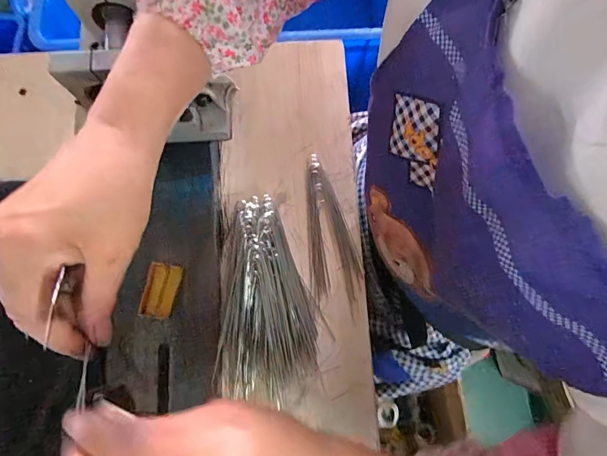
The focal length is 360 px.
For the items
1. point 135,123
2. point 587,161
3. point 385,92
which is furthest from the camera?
point 385,92

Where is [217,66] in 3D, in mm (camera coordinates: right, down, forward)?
(-59, -111, 246)

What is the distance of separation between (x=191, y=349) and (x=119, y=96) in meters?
0.245

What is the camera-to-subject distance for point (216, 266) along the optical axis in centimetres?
39.9

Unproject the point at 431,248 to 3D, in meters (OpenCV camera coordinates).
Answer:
(0.100, 0.016, 0.281)

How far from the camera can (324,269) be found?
0.404 metres

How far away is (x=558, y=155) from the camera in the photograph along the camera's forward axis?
0.155m

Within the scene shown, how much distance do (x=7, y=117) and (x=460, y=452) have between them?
584 millimetres

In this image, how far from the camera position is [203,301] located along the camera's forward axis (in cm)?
37.6

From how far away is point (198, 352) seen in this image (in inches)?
13.91

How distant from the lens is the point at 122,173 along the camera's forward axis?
0.662ft

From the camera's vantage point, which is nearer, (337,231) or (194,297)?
(194,297)

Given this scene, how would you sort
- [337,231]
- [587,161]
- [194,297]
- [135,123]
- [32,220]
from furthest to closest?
[337,231] → [194,297] → [135,123] → [32,220] → [587,161]

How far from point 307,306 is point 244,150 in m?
0.197

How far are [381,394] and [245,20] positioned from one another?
44.4 cm

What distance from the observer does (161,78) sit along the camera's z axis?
211mm

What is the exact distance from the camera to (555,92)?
153mm

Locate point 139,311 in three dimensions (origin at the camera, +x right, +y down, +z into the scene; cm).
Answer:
(-15.6, 7.9, 33.9)

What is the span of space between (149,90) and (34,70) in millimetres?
358

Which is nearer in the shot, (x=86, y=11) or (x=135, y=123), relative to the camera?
(x=135, y=123)

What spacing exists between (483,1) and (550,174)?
0.090m

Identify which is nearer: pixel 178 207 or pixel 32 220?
pixel 32 220

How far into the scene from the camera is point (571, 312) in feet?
0.563
